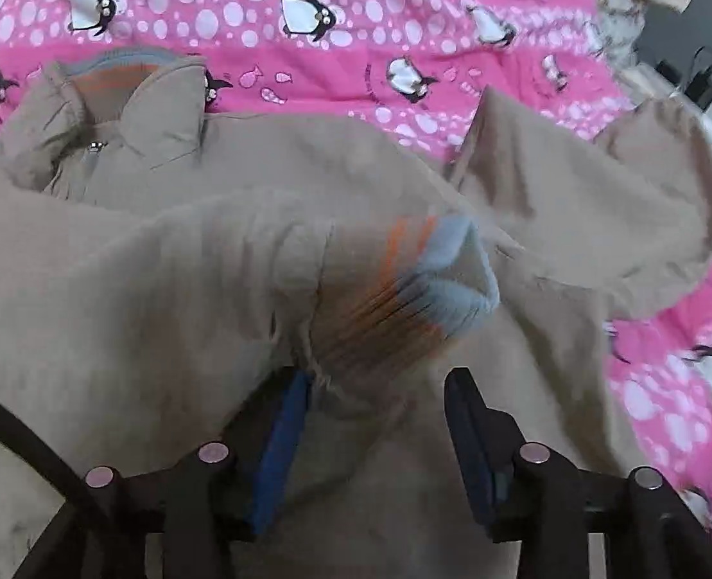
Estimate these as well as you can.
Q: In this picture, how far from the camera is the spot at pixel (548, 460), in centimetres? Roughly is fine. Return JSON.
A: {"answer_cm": 7}
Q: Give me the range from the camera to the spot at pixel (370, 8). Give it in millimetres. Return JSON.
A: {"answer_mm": 277}
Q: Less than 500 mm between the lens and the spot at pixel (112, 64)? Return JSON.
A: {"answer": true}
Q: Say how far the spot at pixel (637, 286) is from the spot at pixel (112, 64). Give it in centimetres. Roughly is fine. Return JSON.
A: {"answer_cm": 37}
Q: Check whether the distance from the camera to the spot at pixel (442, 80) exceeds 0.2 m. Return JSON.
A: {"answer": true}
